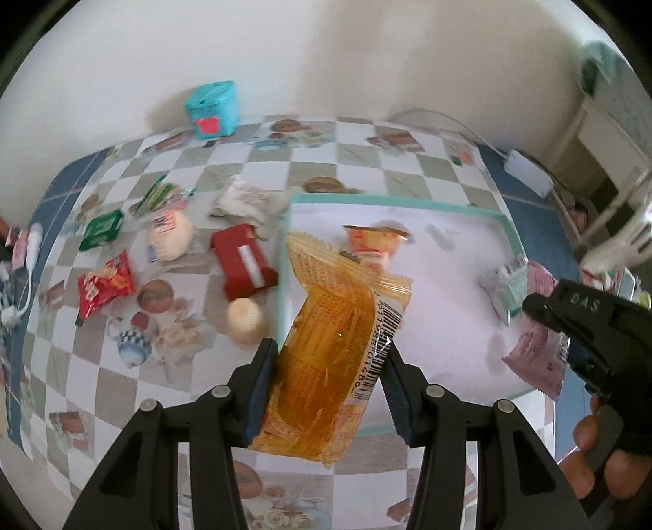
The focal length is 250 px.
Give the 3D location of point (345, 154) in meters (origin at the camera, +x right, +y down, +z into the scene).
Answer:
(0.032, -0.190, 0.345)

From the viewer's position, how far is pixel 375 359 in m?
0.09

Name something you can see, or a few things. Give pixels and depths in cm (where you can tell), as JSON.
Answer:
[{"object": "orange snack packet", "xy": [332, 367], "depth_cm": 9.2}, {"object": "pale green packet", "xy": [505, 285], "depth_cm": 22.4}, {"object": "pink packet", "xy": [538, 351]}, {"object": "red box", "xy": [245, 261], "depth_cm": 22.5}, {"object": "teal-rimmed tray", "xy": [514, 237], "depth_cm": 26.2}, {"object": "teal tin", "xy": [212, 108], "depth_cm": 30.0}]

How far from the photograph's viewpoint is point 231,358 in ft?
0.69

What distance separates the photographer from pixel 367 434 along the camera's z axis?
7.34 inches

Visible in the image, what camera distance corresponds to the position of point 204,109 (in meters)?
0.30

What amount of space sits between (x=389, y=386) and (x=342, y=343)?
0.088 feet

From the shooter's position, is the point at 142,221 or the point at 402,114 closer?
the point at 142,221

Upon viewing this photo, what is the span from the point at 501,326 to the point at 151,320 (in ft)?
1.28

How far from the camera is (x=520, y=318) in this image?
237 mm

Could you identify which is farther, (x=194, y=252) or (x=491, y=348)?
(x=194, y=252)

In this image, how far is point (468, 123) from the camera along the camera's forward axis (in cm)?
38.4

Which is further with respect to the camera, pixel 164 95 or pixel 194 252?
pixel 164 95

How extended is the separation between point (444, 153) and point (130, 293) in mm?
517

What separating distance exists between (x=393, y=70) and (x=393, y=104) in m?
0.07

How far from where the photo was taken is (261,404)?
81 mm

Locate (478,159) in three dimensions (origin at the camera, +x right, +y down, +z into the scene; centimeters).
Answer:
(29.8, -23.4, 37.7)

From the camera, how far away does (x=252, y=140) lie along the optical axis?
35.7 centimetres
